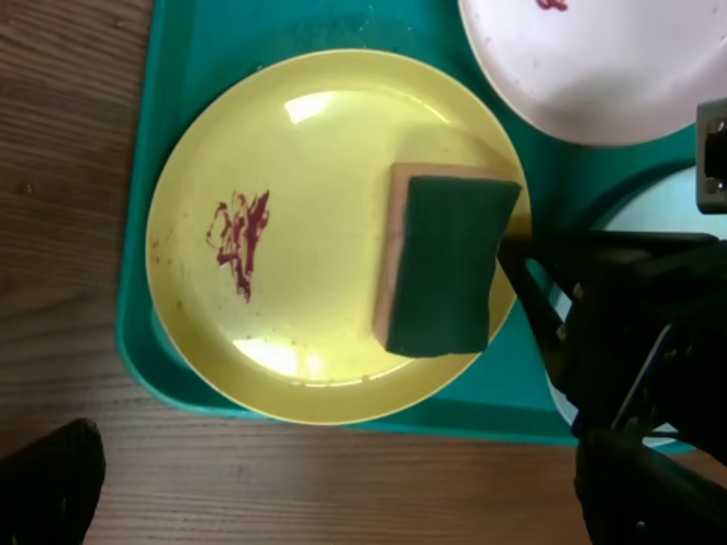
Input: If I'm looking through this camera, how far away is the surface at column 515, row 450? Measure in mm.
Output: Close to 335 millimetres.
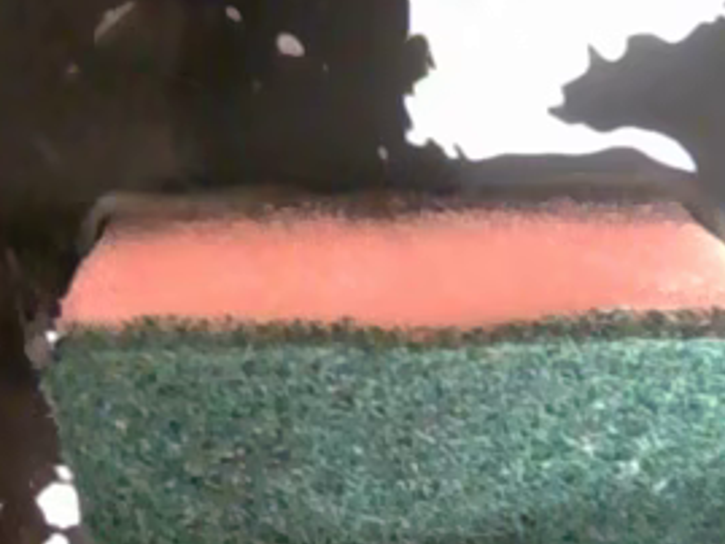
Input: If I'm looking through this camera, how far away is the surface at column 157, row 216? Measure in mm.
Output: Close to 81 millimetres.
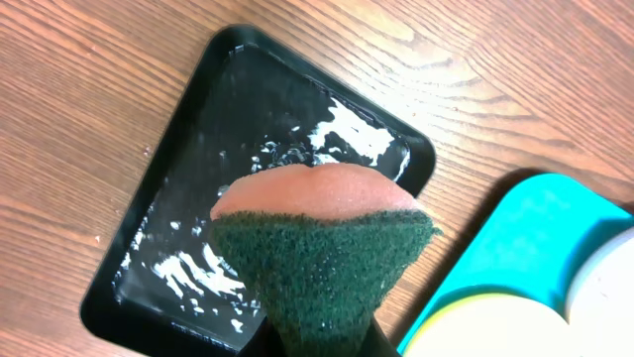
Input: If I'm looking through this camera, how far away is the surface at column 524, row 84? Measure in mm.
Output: Close to 277 millimetres.
